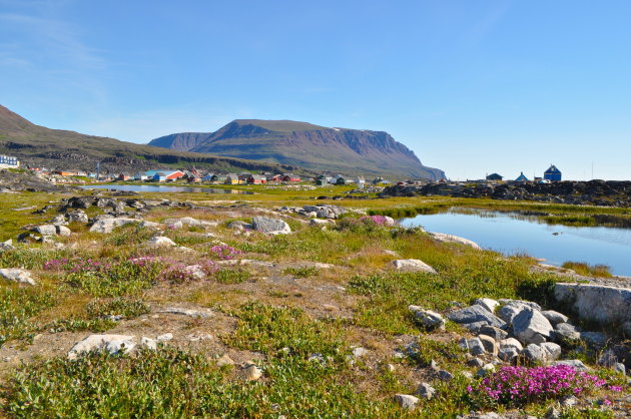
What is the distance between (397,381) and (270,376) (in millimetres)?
2666

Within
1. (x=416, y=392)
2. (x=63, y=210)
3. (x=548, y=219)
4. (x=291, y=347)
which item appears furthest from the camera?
(x=548, y=219)

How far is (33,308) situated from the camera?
29.2ft

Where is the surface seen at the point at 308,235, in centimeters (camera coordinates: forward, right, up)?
(2445, -48, -189)

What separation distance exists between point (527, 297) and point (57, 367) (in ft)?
54.8

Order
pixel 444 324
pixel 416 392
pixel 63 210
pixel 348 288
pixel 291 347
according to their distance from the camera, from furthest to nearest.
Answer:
pixel 63 210 → pixel 348 288 → pixel 444 324 → pixel 291 347 → pixel 416 392

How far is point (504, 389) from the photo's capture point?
21.8 feet

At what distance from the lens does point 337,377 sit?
702cm

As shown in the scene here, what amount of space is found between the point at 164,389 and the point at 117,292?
19.9ft

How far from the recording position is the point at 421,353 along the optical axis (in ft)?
27.0

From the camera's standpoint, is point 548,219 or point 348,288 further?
point 548,219

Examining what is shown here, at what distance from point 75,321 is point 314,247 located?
13770 millimetres

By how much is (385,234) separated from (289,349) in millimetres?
19891

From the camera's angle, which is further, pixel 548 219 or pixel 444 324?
pixel 548 219

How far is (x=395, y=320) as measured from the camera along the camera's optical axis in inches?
402

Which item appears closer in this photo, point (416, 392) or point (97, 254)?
point (416, 392)

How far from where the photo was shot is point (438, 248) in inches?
891

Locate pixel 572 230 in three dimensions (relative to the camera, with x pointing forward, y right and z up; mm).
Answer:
(47562, 36901, -2949)

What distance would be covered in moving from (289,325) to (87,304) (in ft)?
19.5

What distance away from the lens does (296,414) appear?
5.70m

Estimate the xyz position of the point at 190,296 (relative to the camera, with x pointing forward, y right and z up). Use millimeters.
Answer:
(11156, -4201, -2919)

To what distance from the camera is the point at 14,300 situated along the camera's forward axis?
9438 mm

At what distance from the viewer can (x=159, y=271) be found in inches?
504
